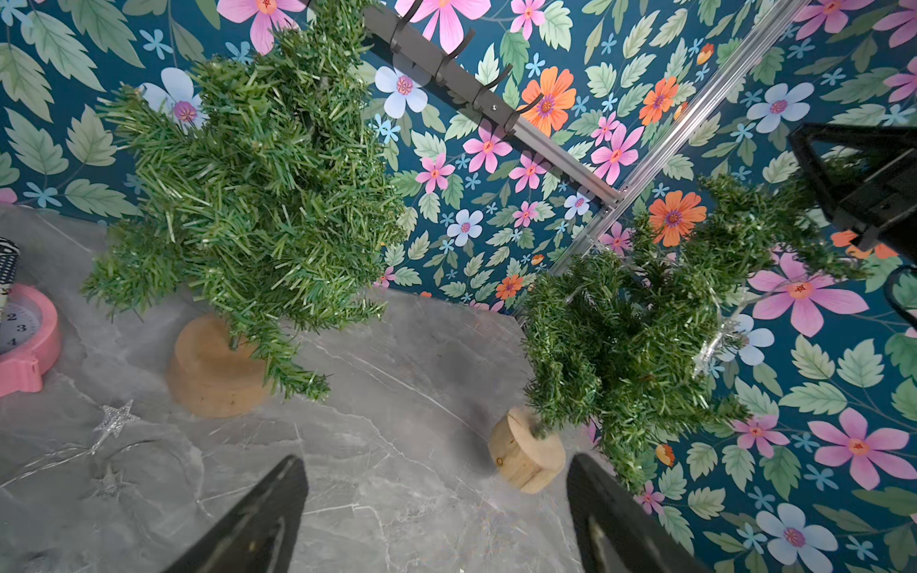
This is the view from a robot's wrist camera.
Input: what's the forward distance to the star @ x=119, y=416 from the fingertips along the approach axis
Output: About 16 centimeters.
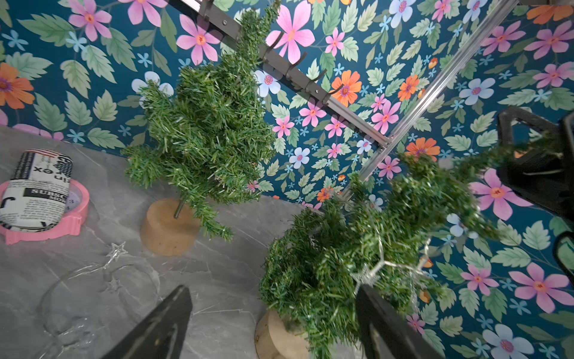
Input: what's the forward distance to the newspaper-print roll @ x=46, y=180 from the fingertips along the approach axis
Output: About 21 centimeters.
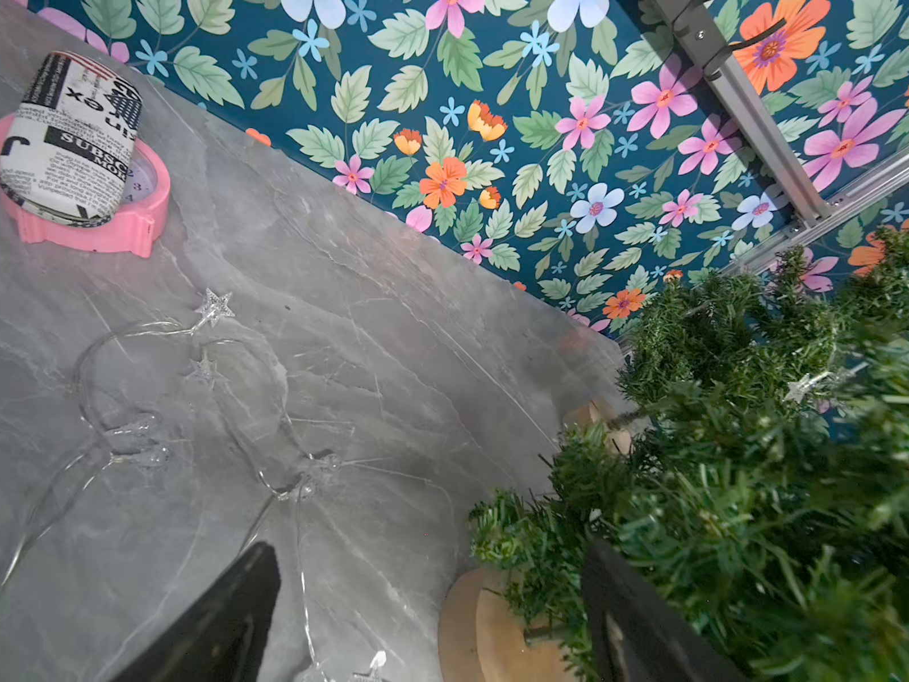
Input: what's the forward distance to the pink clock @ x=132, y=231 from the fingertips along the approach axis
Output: About 25 centimeters.
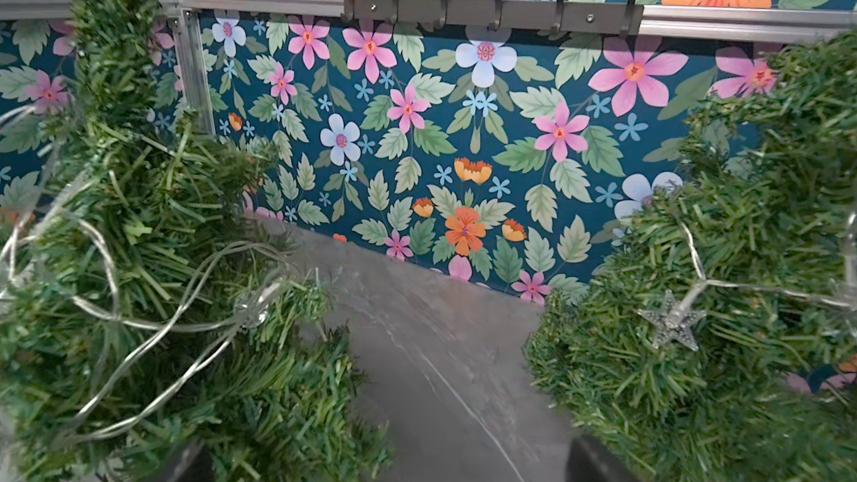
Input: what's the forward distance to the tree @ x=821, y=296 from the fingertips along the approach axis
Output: About 10 centimeters.
